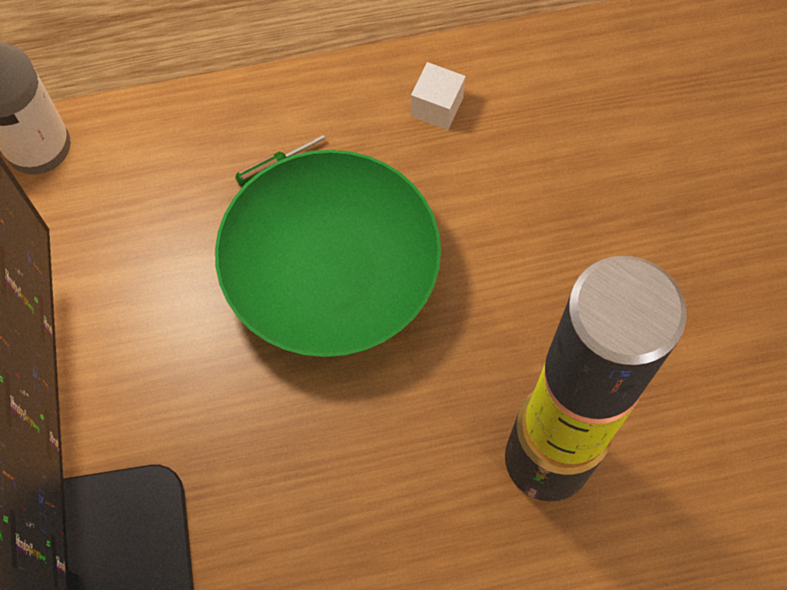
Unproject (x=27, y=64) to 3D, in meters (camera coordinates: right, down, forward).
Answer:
(-0.311, -0.196, 0.960)

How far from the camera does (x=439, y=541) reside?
937 mm

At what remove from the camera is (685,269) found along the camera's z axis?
3.371 feet

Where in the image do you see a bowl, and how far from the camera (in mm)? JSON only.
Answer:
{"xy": [327, 253], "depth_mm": 1030}

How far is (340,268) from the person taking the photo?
1.024 m

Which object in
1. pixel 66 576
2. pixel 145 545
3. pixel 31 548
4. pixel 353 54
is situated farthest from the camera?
pixel 353 54

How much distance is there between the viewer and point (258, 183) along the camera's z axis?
101.2 centimetres

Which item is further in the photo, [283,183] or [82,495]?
[283,183]

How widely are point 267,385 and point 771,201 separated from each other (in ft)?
1.625

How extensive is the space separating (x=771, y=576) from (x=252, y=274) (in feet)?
1.671

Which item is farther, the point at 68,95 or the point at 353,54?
the point at 68,95

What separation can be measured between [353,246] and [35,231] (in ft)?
0.918

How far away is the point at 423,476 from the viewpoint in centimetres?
95.7

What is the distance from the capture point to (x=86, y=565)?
3.020 feet

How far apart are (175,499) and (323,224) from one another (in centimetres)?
28.1

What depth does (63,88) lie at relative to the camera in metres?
2.120

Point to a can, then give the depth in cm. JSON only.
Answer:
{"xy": [614, 336], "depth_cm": 62.8}

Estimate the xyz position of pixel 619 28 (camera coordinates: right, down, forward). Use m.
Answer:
(0.225, -0.266, 1.124)

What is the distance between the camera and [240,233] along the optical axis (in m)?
1.011
